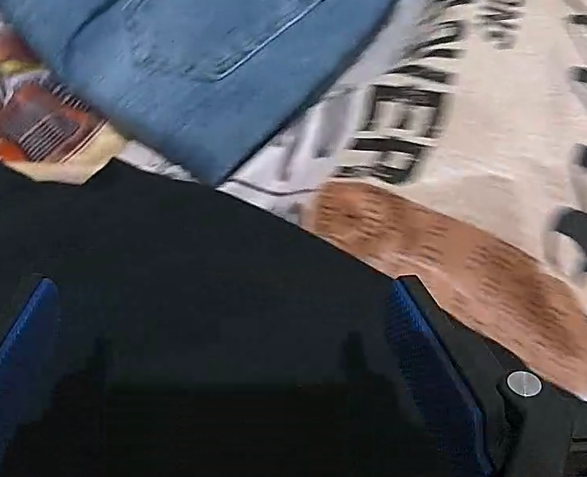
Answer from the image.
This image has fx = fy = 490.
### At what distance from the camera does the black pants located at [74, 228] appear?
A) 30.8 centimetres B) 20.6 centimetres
B) 20.6 centimetres

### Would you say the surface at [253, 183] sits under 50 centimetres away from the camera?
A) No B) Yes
B) Yes

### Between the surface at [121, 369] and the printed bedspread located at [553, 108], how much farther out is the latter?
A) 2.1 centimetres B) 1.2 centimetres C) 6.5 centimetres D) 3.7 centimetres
C) 6.5 centimetres

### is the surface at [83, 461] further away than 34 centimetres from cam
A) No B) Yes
A) No

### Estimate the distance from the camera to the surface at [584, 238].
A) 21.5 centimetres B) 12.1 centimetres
A) 21.5 centimetres

